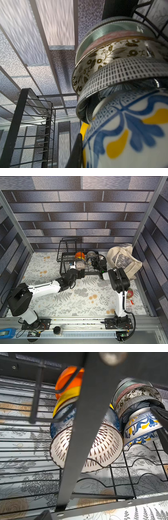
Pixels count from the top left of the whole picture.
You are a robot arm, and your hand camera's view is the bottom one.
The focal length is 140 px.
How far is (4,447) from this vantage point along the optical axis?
279 millimetres

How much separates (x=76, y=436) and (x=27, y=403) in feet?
1.014

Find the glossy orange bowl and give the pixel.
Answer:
[66, 378]

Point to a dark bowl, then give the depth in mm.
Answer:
(140, 407), 246 mm

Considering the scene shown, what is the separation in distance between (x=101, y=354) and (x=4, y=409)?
12.94 inches

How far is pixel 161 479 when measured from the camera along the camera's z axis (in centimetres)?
27.6

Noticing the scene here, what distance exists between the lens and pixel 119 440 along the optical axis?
0.218m

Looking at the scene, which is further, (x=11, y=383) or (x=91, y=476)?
(x=11, y=383)

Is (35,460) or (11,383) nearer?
(35,460)

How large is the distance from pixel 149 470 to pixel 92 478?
5.29 inches

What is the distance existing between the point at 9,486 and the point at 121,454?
20.7 cm

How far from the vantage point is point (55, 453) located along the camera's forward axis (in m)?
0.210

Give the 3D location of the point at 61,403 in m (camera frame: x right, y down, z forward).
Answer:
(-0.030, -0.045, 0.221)

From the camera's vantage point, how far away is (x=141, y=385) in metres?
0.278

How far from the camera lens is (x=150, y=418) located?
214 millimetres

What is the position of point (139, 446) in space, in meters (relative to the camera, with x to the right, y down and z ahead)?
(0.141, 0.024, 0.321)

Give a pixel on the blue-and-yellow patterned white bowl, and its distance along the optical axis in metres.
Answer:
(141, 429), 0.214 metres

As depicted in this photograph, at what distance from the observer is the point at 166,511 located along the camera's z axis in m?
0.243

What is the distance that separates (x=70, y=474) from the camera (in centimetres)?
9.7

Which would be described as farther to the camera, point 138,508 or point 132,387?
point 132,387
